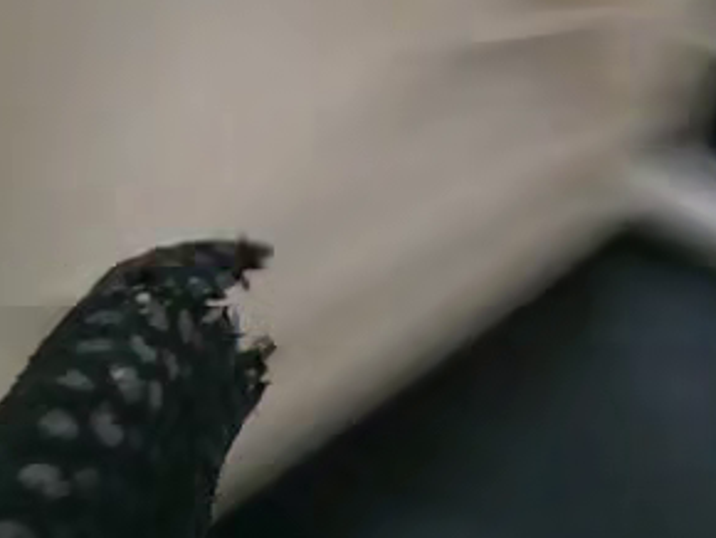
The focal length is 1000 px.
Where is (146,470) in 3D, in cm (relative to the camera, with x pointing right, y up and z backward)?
(-1.5, -1.4, -7.4)

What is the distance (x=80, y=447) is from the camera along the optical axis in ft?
0.226

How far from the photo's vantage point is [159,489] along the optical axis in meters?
0.076

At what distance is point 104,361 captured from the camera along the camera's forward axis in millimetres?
76

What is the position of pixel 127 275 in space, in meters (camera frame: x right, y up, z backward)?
(-0.019, 0.000, -0.088)

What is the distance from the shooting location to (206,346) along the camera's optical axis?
0.087 meters

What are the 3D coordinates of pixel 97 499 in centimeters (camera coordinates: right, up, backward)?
(-1.7, -1.5, -6.8)

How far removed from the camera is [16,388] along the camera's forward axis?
0.244 ft

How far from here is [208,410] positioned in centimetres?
8.6

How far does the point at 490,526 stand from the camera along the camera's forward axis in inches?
12.34

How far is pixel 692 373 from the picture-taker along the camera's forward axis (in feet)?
1.403

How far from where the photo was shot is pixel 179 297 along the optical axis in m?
0.086
